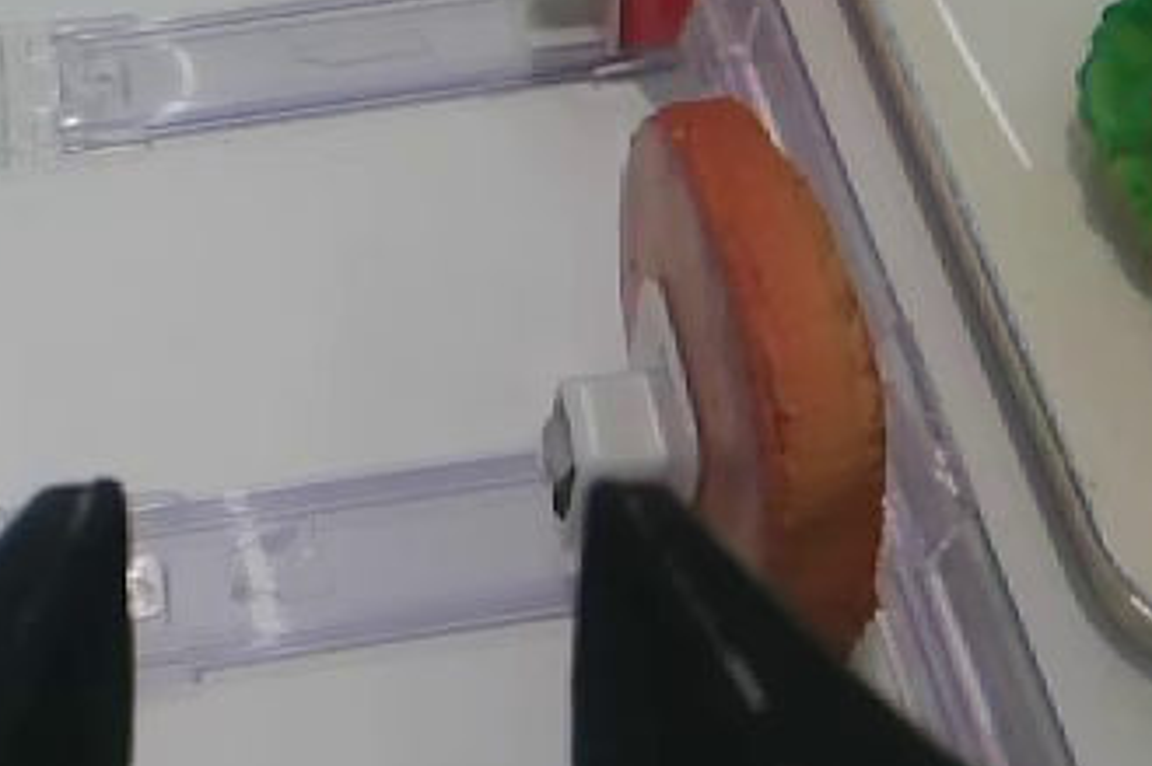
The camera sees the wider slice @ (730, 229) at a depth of 256 mm.
